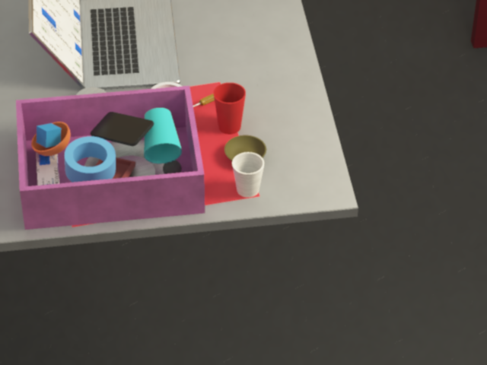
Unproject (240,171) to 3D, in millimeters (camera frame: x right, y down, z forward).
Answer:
(-8, -25, 3491)

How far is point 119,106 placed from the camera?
3.578m

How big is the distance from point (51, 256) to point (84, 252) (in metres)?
0.098

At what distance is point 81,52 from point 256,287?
105.4cm

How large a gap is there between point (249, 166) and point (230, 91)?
0.734 feet

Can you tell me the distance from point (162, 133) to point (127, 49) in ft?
1.605

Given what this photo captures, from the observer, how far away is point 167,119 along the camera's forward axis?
3.454 m

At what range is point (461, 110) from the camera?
511.2cm

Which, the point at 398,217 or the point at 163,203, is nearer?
the point at 163,203

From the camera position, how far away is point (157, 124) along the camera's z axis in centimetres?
344.0

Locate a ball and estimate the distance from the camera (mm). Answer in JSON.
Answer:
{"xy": [172, 167], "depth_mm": 3471}

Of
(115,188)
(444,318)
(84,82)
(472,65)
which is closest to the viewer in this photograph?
(115,188)

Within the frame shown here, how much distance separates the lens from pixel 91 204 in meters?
3.384

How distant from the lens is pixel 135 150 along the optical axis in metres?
3.579

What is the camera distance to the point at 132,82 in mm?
3753

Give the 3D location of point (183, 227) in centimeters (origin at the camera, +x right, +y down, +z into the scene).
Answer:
(-13.4, 10.0, 342.9)

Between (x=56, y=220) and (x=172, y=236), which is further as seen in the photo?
(x=172, y=236)

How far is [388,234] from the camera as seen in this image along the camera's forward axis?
4.702 metres
